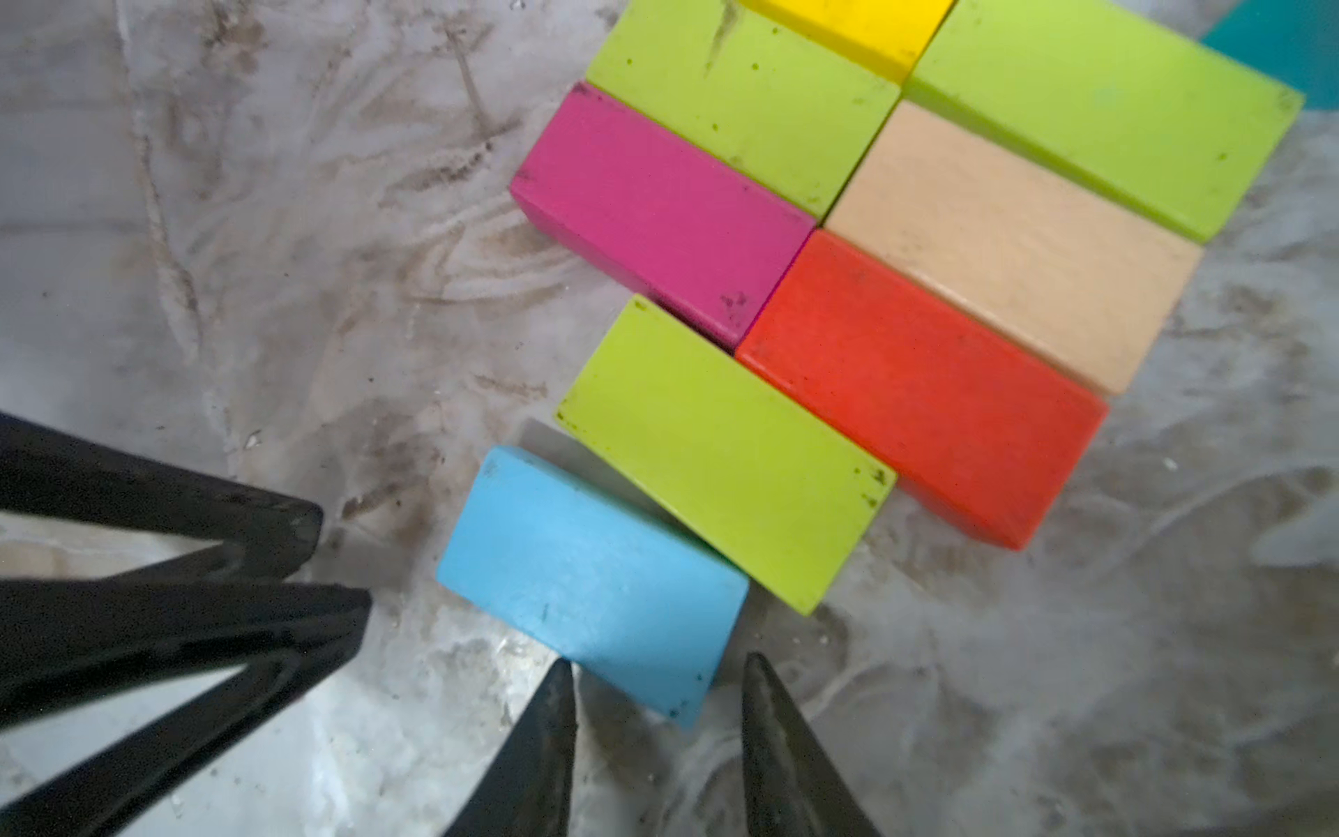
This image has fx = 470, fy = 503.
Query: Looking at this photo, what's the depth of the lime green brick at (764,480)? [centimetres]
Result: 8.7 cm
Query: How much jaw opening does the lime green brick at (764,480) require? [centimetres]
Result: 2.9 cm
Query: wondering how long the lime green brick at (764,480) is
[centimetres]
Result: 6.0 cm
